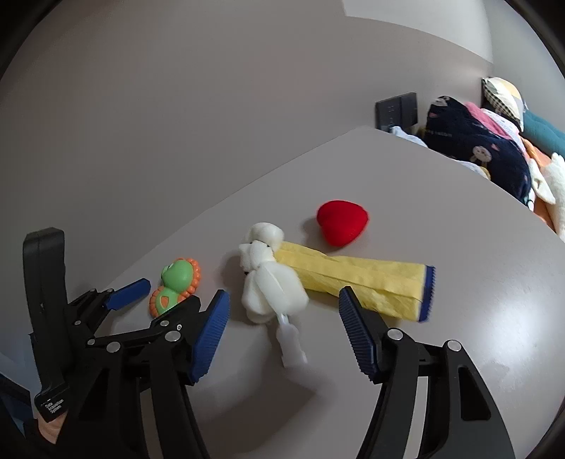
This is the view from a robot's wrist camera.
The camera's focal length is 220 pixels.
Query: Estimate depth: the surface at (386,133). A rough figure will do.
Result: 314 millimetres.
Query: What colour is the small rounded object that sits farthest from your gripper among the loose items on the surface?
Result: It is red.
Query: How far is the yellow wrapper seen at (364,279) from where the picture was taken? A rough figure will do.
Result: 137 millimetres.
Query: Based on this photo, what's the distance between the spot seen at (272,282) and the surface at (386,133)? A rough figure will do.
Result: 332 millimetres.
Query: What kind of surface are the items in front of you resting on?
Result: They are resting on a smooth, plain grey surface that looks like a tabletop.
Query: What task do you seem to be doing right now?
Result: I seem to be reaching in to pick up or sort small items.
